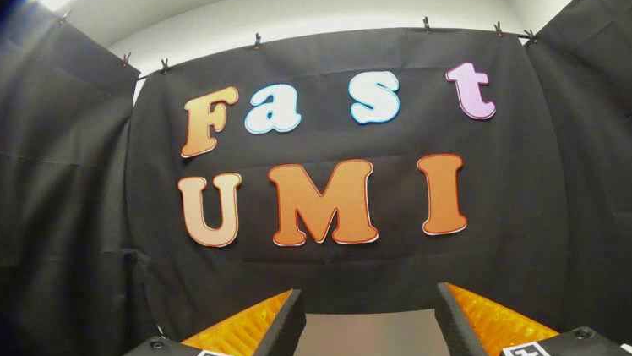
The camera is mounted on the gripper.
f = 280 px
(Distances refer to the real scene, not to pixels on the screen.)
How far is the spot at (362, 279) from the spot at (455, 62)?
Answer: 110.9 centimeters.
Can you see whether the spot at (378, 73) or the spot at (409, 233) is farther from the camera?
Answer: The spot at (378, 73).
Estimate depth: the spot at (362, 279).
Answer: 88.7 centimeters.
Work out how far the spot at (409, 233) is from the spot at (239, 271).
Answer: 65.5 centimeters.
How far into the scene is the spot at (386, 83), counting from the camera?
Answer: 105.4 centimeters.
